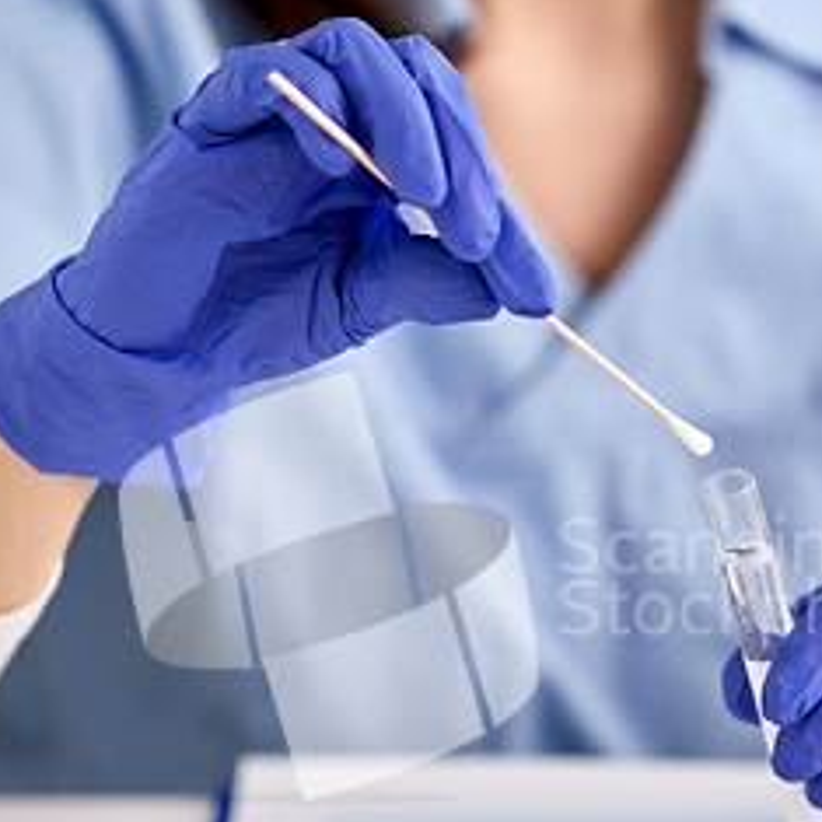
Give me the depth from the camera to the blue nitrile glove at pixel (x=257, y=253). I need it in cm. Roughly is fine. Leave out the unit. 59
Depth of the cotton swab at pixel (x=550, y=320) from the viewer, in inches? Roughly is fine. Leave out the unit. 22
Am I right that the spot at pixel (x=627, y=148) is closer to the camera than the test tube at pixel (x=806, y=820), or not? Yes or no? No
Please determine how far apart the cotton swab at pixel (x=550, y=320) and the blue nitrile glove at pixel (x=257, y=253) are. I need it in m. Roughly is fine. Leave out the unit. 0.08
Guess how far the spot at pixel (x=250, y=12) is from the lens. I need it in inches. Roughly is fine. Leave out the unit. 31
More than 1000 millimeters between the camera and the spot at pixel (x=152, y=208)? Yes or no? No
